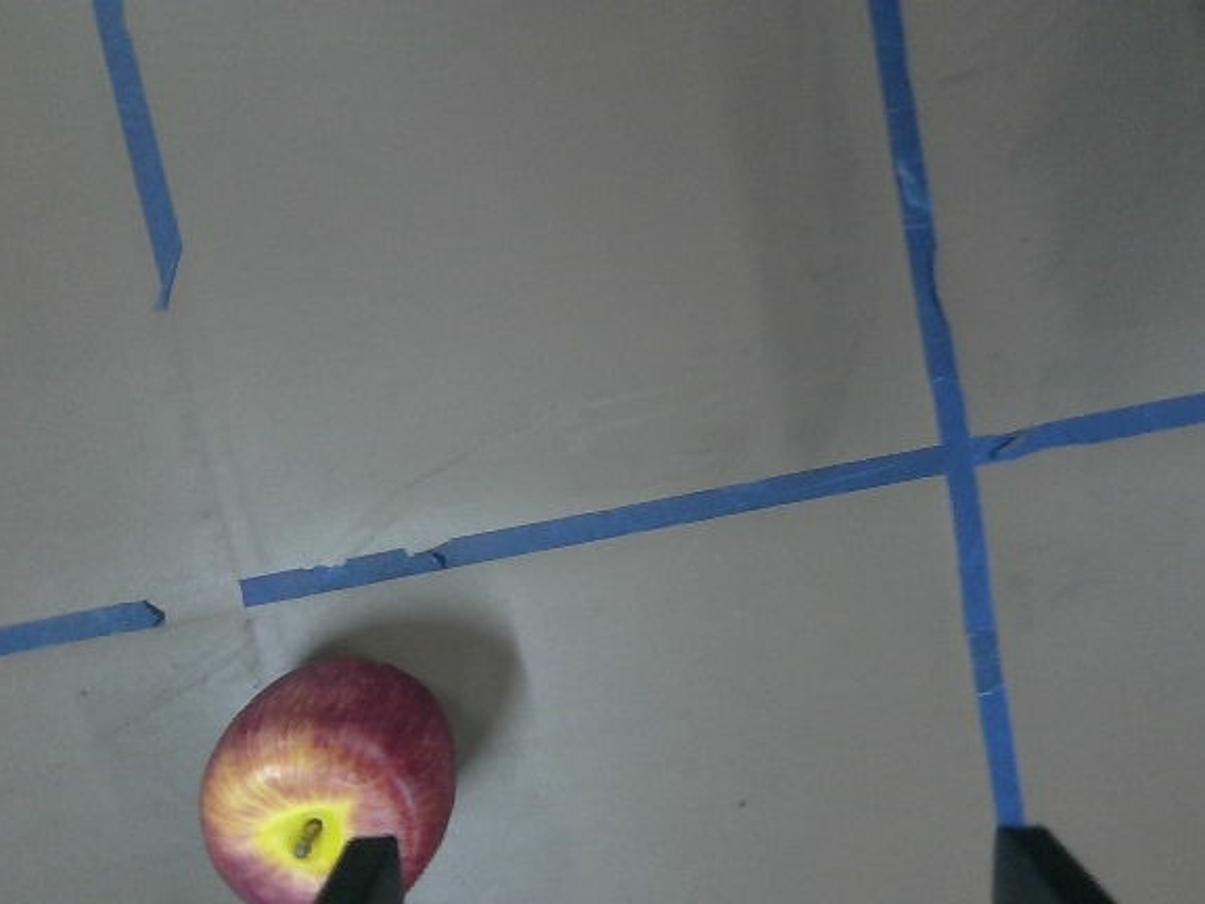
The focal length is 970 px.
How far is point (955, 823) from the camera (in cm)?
34.8
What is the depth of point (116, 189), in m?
0.315
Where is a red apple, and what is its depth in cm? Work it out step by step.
Location: (337, 754)
Endpoints: (204, 824), (449, 747)
Span in pixels = sqrt((449 - 204)**2 + (824 - 747)**2) = 257 px
Actual span ~ 7.4 cm
Depth = focal length * actual span / span in pixels = 970 * 7.4 / 257 = 27.9 cm
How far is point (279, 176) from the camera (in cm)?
31.4
